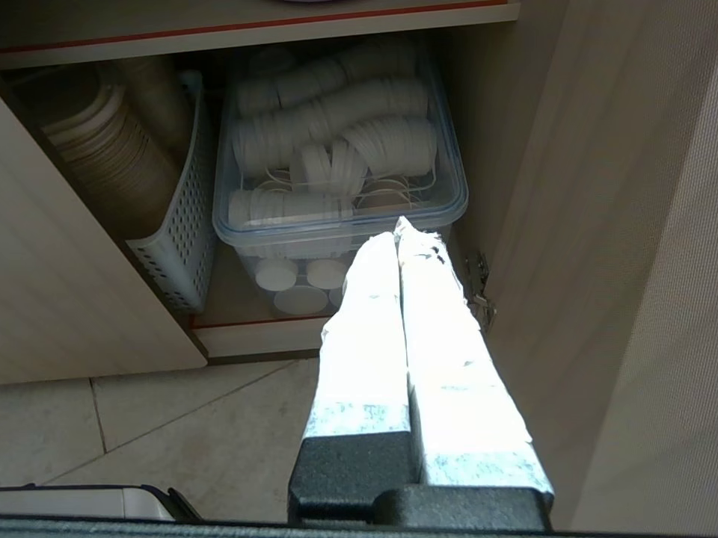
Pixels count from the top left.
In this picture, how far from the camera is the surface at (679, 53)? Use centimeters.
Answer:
23 cm
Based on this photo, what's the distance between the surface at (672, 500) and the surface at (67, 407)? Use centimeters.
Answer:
80 cm
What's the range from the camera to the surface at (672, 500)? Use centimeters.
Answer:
30 cm
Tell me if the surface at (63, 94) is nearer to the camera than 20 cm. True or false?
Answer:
false
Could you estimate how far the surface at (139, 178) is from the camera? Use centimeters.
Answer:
59 cm
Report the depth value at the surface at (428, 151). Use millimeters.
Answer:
648 mm
